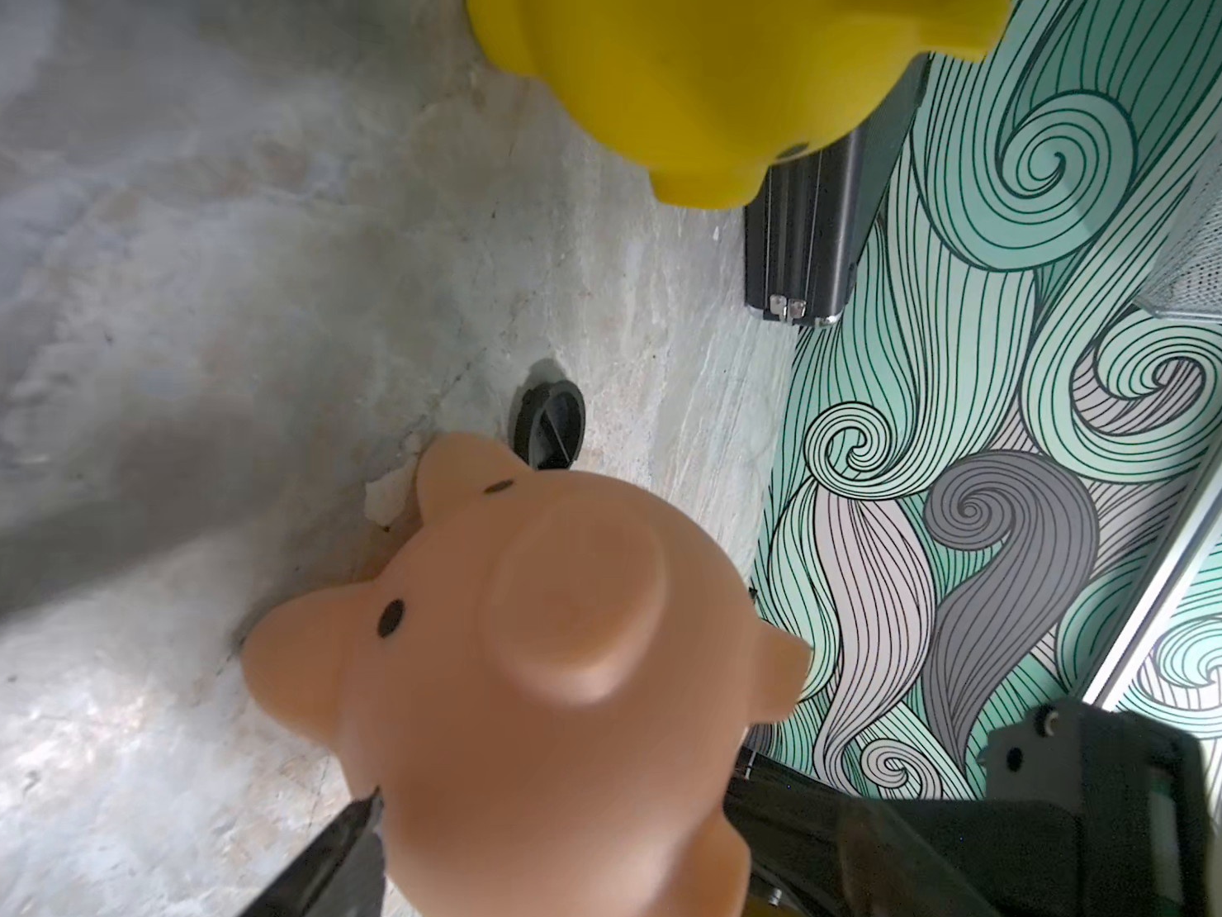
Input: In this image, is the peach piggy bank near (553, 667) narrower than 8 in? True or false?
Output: True
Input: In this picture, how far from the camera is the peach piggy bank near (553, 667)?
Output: It's roughly 3.9 in from the lens.
